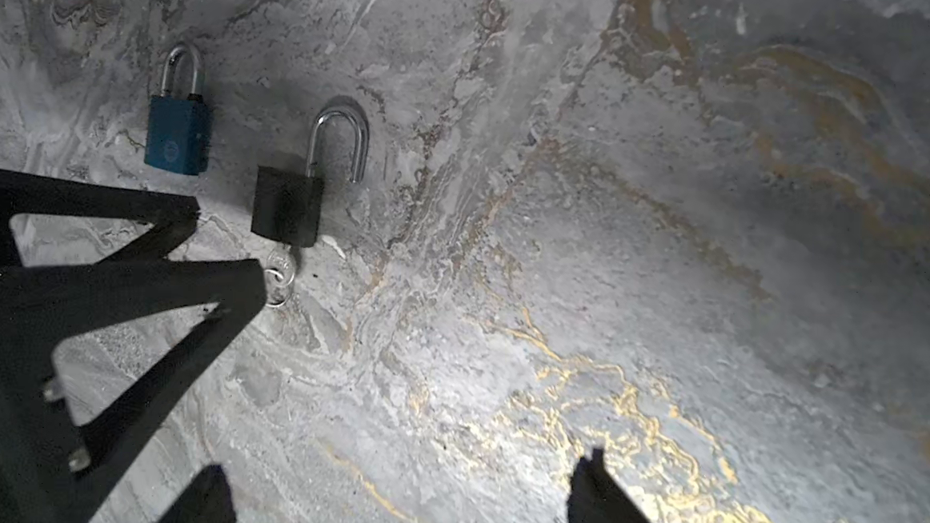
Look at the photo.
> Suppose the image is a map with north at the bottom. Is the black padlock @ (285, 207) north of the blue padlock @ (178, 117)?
yes
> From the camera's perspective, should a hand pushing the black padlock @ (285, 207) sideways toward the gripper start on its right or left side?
left
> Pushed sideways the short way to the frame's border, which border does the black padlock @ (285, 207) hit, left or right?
left
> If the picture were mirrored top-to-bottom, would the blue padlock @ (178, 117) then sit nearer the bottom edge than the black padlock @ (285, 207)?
yes
